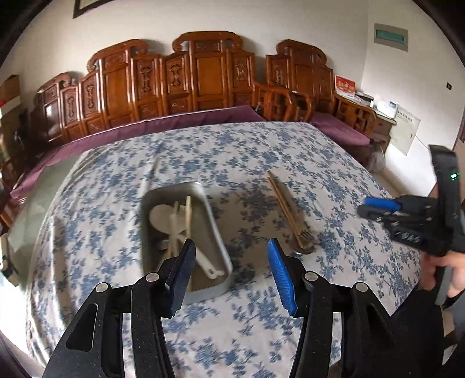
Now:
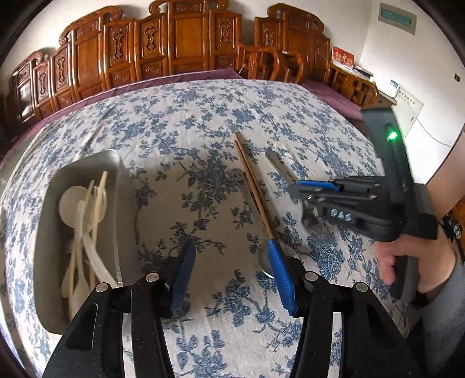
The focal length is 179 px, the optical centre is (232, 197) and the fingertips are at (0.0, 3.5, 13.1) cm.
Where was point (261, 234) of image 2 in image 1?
[291, 233]
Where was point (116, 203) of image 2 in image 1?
[210, 216]
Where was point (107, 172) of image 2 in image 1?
[190, 196]
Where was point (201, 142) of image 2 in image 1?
[245, 178]
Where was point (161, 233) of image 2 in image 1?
[232, 234]
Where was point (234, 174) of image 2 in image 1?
[271, 199]
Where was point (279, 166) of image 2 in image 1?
[297, 193]
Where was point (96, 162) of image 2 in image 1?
[181, 189]
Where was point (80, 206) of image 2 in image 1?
[172, 217]
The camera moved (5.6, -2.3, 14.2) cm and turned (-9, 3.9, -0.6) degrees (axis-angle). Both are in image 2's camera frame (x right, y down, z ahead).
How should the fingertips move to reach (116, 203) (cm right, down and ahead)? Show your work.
Match in image 1: (210, 216)
Lens distortion: too large to triangulate
Depth ≈ 13.8 cm
Right of the camera ≈ -10.5 cm
Down from the camera ≈ 0.5 cm
Offset = (right, down, depth) - fingertips = (-10.5, 0.5, 13.8) - (0.0, 3.5, 13.1) = (-10.5, -3.0, 0.7) cm
Would the fingertips close on that exact spot? no
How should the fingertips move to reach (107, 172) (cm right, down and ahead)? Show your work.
Match in image 1: (190, 196)
Lens distortion: too large to triangulate
Depth ≈ 19.2 cm
Right of the camera ≈ -16.4 cm
Down from the camera ≈ -3.4 cm
Offset = (right, down, depth) - fingertips = (-16.4, -3.4, 19.2) - (0.0, 3.5, 13.1) = (-16.4, -6.9, 6.1) cm
Would the fingertips close on that exact spot? no
